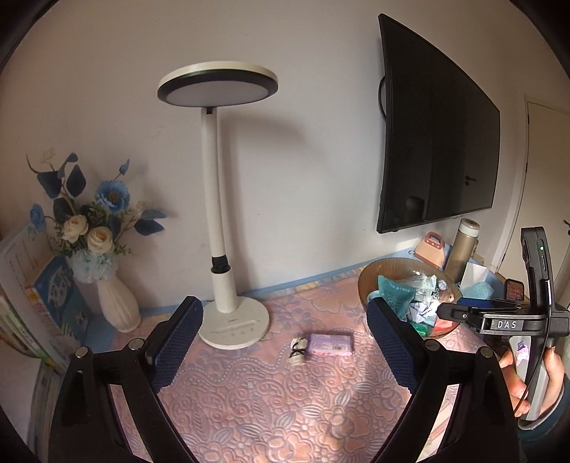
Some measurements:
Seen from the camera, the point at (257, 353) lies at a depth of 374 mm.
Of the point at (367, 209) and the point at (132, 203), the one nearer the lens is the point at (132, 203).
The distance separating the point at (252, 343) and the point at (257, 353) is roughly 24 mm.
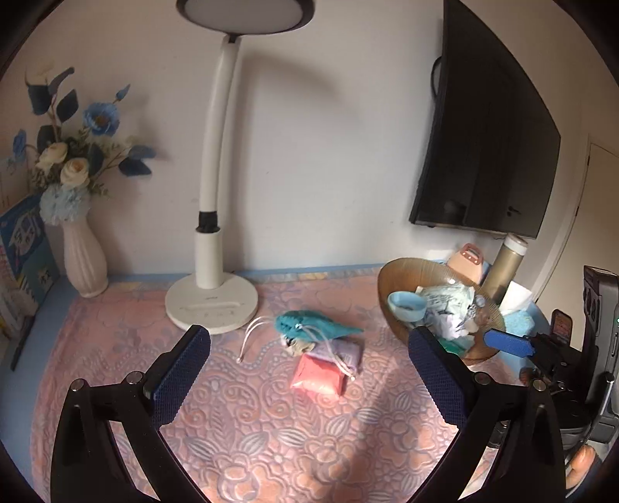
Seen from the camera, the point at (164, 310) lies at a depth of 329 mm.
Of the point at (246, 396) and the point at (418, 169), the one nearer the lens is the point at (246, 396).
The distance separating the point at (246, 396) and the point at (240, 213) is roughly 311 mm.
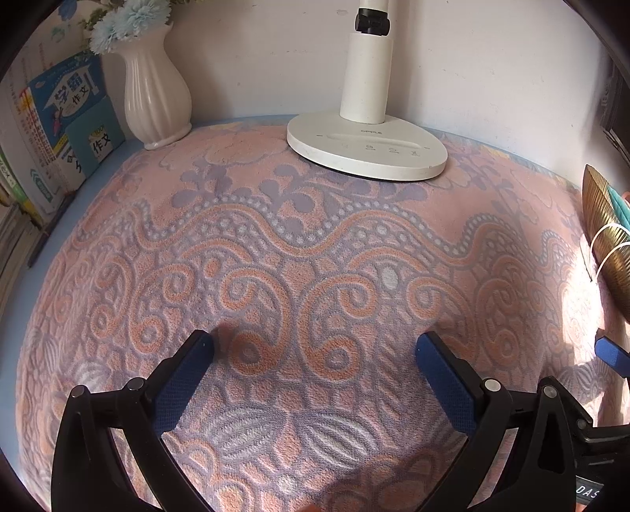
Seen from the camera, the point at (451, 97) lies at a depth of 236 mm.
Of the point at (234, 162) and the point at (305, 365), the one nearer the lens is the point at (305, 365).
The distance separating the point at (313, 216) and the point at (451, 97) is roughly 288 mm.
